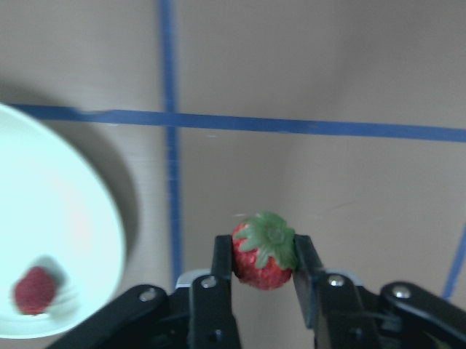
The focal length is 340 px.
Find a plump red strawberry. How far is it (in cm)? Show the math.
Location: (264, 254)
Edges: (262, 211), (266, 289)
Span in the image = √((266 − 262)² + (289 − 211)²) = 78 px
True span ≈ 3.4 cm
Depth = focal length × true span ÷ span in the image = 340 × 3.4 ÷ 78 = 14.8 cm
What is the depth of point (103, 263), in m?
0.26
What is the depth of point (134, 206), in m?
0.26
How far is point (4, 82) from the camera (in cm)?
22.4
